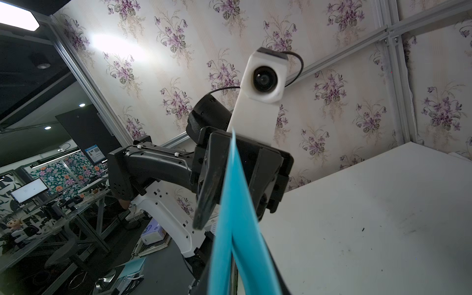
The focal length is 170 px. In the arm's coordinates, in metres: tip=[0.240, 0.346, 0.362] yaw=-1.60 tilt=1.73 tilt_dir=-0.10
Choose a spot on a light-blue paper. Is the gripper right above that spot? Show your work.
Light-blue paper: pixel (238, 239)
Spot straight below the gripper: below the image
Gap right in the image ≈ 0.007 m
Gap up in the image ≈ -0.016 m, after correcting for the viewing angle (in raw pixels, the point is above the landing spot)
Image right, in the arm's axes = (cos(yaw), sin(yaw)) = (cos(-1.60), sin(-1.60)) = (-0.029, -1.000)
Image up, in the arm's axes = (-sin(yaw), cos(yaw)) = (1.000, -0.029)
Move = gap right × image right + gap up × image up = 0.007 × (-0.029, -1.000) + (-0.016) × (1.000, -0.029) = (-0.016, -0.007) m
Target = tip + move = (0.240, 0.346) + (-0.016, -0.007) = (0.224, 0.339) m
Length of the move = √((-0.016)² + (-0.007)²) = 0.017 m
Lined up (within 0.02 m)? 0.017 < 0.02, so yes
